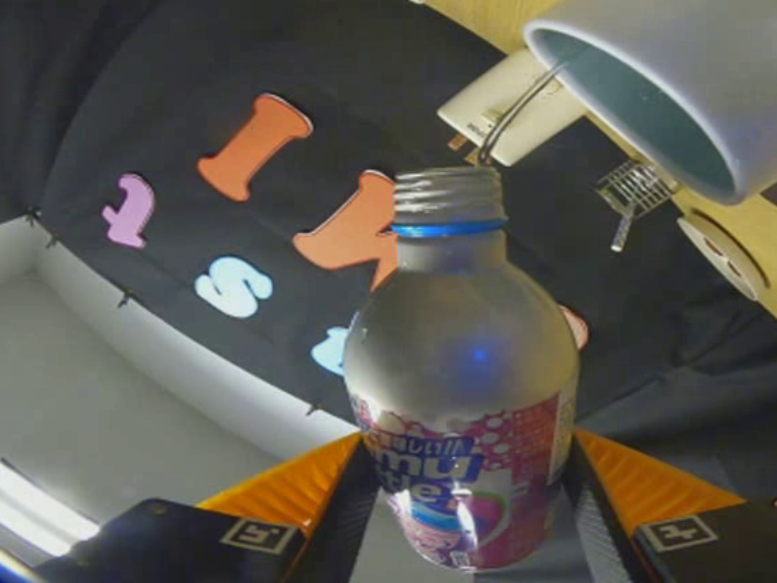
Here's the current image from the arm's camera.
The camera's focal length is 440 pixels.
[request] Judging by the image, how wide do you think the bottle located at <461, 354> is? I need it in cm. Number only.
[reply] 6.0
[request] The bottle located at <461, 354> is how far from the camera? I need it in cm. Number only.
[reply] 9.9
